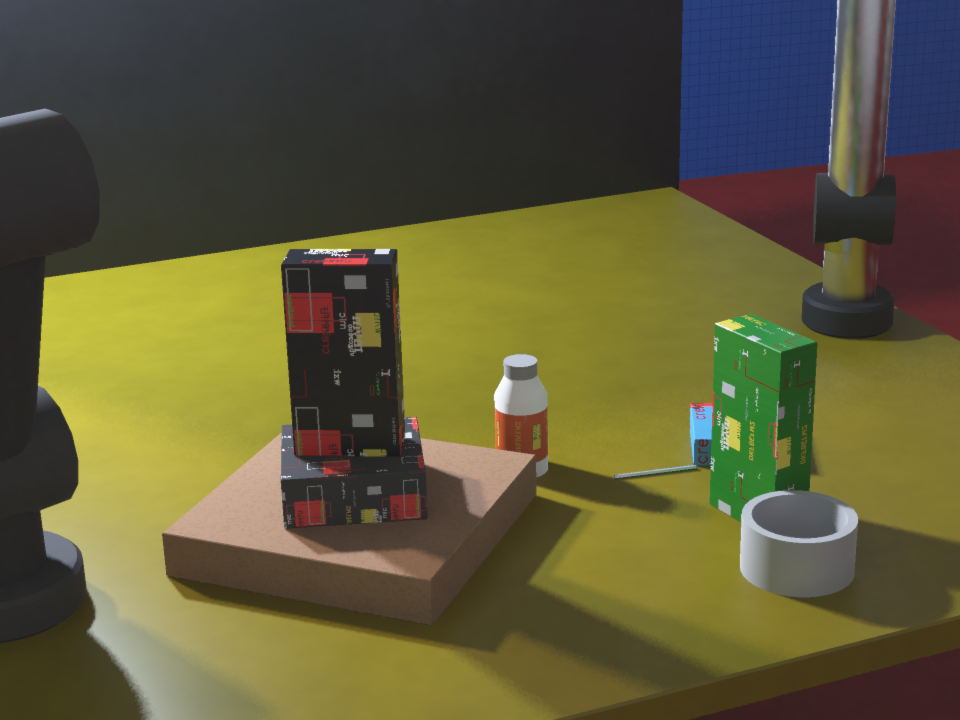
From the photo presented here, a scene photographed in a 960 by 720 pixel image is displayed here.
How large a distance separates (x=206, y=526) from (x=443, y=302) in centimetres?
64.9

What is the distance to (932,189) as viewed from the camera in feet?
14.516

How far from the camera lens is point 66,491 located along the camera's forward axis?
52.53 inches

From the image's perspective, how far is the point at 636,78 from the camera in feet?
7.610

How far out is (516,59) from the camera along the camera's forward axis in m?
2.243

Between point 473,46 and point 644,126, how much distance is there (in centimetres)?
28.2

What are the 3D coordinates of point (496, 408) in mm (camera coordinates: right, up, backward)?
(15, -44, -1546)

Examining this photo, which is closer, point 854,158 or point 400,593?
point 400,593

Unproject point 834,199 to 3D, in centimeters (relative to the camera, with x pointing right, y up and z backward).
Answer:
(37.3, 16.9, -181.4)

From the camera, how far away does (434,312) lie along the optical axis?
6.428 ft

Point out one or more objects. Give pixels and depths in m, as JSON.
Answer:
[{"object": "bottle", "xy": [522, 411], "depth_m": 1.530}]

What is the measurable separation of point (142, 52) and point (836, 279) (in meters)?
0.858

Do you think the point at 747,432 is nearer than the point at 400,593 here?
No

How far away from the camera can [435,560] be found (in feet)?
4.386

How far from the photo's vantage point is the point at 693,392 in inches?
68.09

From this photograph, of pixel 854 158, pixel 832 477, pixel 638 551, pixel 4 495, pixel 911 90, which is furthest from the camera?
pixel 911 90

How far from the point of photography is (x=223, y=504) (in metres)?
1.435

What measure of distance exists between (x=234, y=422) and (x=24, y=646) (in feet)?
1.387
